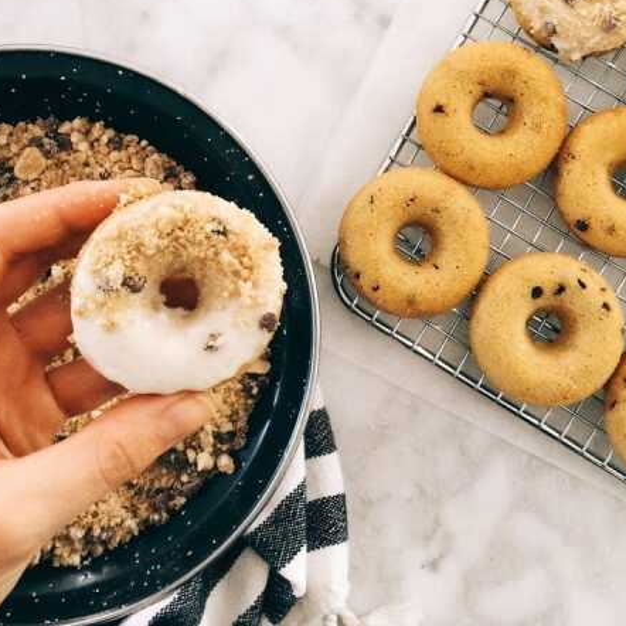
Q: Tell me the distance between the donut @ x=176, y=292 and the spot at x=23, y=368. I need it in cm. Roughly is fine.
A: approx. 7 centimeters
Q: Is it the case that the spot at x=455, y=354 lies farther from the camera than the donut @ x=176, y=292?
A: yes
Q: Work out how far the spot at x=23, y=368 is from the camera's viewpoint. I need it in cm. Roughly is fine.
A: approx. 55 centimeters
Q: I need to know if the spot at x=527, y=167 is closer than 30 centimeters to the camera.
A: no
